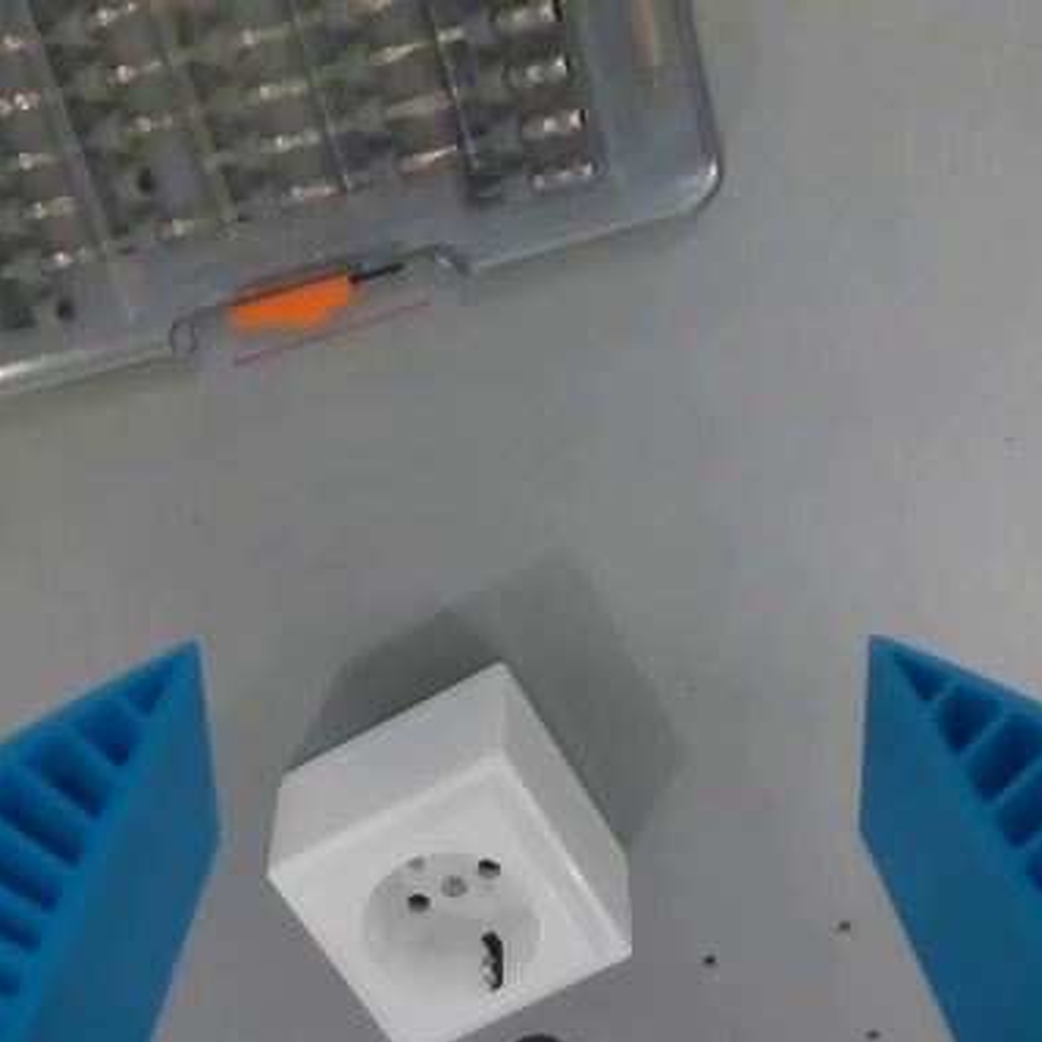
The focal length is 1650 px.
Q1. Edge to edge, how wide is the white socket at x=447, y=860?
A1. 7.2 cm wide.

